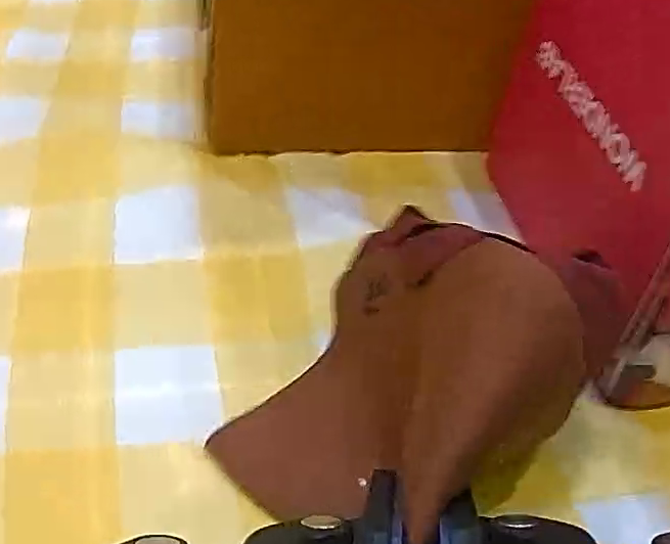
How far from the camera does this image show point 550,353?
144 millimetres

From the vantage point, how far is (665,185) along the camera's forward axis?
16.8 cm

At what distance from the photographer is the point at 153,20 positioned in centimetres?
32.4

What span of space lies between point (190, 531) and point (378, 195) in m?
0.130

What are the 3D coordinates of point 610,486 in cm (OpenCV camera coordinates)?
(6.8, 5.3, 17.5)

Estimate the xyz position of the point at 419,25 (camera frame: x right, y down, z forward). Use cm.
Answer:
(2.6, -7.8, 23.2)

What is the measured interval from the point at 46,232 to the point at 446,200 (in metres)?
0.128

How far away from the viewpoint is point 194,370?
0.190 metres

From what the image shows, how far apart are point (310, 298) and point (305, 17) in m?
0.086

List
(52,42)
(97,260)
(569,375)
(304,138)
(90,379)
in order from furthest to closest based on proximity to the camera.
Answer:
(52,42) > (304,138) > (97,260) > (90,379) > (569,375)

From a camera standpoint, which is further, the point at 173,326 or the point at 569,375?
the point at 173,326

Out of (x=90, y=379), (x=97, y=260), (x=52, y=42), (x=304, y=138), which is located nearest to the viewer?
(x=90, y=379)

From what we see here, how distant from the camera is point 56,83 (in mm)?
278

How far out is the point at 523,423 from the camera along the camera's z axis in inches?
5.57

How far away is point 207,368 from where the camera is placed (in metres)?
0.191

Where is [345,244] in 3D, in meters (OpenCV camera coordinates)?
(0.003, -0.008, 0.229)

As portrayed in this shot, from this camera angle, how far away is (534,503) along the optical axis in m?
0.171

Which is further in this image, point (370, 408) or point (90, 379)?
point (90, 379)

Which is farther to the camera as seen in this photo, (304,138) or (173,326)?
(304,138)

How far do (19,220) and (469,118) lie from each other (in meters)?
0.155

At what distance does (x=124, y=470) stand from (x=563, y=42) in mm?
167

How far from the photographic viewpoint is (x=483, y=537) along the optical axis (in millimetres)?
105

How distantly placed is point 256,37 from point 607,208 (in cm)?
11.6
